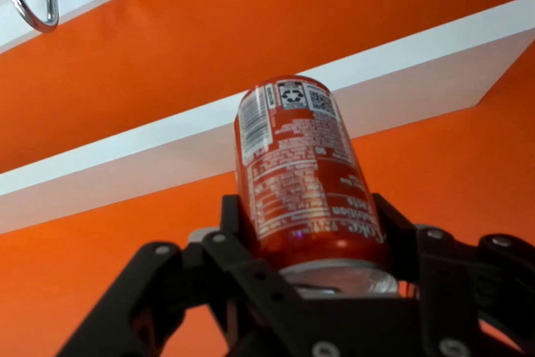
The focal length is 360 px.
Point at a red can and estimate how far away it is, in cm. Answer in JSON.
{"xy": [317, 236], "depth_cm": 11.9}
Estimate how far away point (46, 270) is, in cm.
63.9
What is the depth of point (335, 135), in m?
0.157
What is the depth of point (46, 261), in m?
0.643
